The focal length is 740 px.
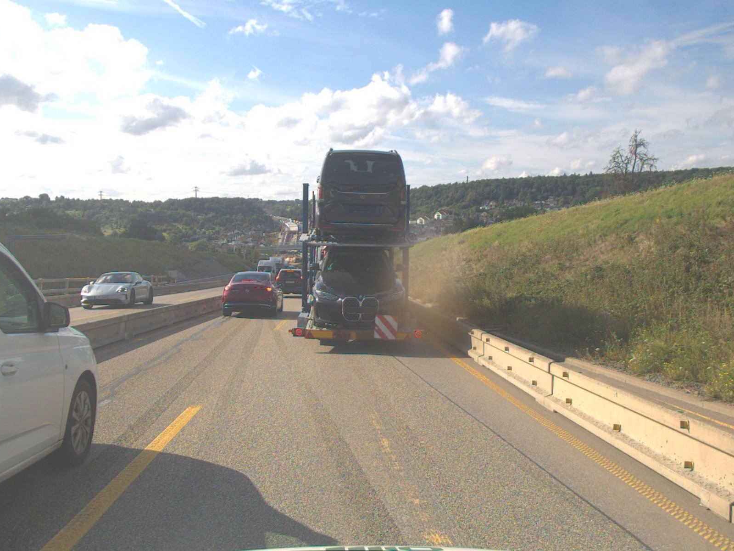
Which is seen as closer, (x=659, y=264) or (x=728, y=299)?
(x=728, y=299)

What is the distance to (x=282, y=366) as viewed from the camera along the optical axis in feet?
39.4

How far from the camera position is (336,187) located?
14447 mm

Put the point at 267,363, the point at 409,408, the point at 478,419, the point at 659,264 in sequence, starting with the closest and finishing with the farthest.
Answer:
the point at 478,419
the point at 409,408
the point at 267,363
the point at 659,264

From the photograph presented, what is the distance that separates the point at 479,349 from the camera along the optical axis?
13.3 meters

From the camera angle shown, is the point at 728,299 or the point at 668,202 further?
the point at 668,202

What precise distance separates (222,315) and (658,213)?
74.7 feet

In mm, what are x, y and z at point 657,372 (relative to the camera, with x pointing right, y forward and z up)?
(4120, 10649, -1303)

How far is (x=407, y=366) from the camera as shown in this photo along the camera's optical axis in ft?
40.2

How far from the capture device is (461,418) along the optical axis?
804 centimetres

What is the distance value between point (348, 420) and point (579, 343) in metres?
7.91

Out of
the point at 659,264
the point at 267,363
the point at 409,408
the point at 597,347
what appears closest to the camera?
the point at 409,408

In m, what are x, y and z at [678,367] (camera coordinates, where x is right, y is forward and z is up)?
(4.24, 10.24, -1.19)

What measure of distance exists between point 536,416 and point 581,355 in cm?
518

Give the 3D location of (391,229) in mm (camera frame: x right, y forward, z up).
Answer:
(473, 14554, 862)

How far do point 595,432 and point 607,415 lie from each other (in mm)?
206

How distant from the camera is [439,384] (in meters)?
10.1

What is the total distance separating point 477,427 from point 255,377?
4.32 m

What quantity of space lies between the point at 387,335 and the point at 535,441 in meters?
7.10

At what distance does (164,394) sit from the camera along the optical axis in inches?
360

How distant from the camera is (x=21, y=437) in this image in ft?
14.8

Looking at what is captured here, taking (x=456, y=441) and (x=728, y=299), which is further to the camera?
(x=728, y=299)

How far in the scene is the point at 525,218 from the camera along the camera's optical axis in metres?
66.8
